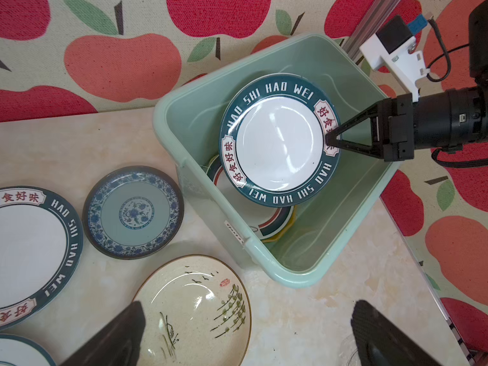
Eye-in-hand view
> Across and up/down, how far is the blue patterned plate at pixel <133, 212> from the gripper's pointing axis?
left: 7.7 inches, then down: 4.4 inches
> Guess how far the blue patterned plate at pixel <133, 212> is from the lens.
roughly 14.5 inches
